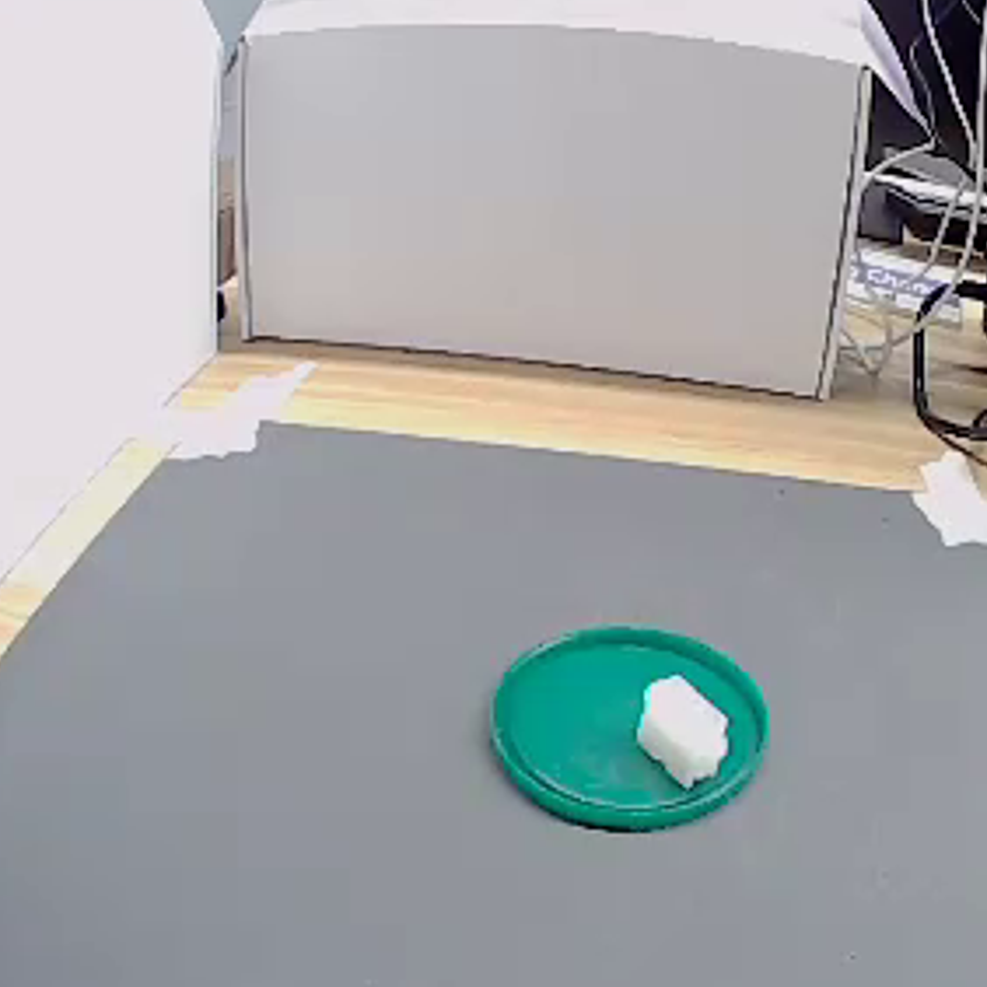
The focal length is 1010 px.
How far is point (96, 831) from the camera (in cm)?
24.7
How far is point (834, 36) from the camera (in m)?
0.428
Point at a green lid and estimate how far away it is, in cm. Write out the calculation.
Pixel: (568, 701)
Edge pixels: (495, 728), (764, 728)
Span in pixels = 764 − 495 = 269 px
True span ≈ 8.4 cm
Depth = focal length × true span / span in pixels = 1010 × 8.4 / 269 = 31.5 cm
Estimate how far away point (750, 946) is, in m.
0.234
